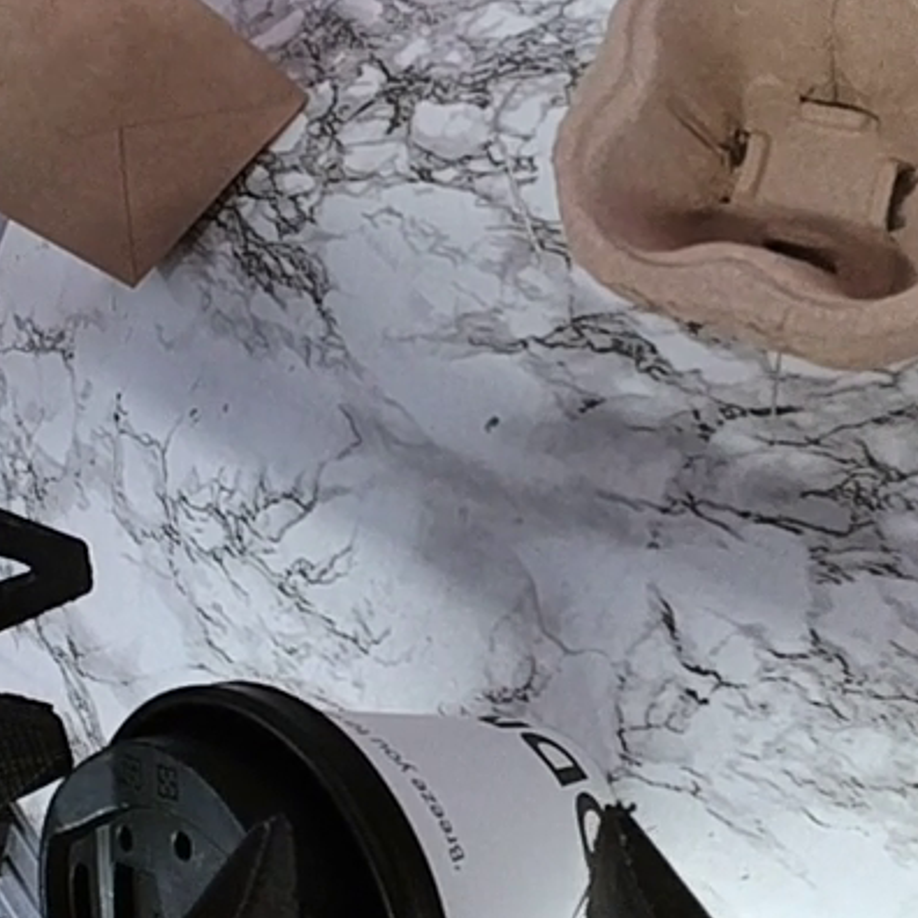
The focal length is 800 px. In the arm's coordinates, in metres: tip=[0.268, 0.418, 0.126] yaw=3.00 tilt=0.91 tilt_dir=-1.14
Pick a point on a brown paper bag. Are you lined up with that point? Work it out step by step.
Brown paper bag: at (12, 42)
Going straight down, the gripper lands at: (696, 756)
Error right in the picture ~ -0.175 m
Error up in the picture ~ 0.235 m
Picture right, in the arm's axes = (cos(yaw), sin(yaw)) = (cos(3.00), sin(3.00)) = (-0.990, 0.141)
Picture up, in the arm's axes = (-sin(yaw), cos(yaw)) = (-0.141, -0.990)
Move = error right * picture right + error up * picture up = -0.175 * (-0.990, 0.141) + 0.235 * (-0.141, -0.990) = (0.140, -0.257) m
Goal = tip + move = (0.268, 0.418) + (0.140, -0.257) = (0.408, 0.161) m
Length of the move = sqrt(0.140**2 + (-0.257)**2) = 0.293 m
Lined up (within 0.02 m)? 0.293 >= 0.02, so no
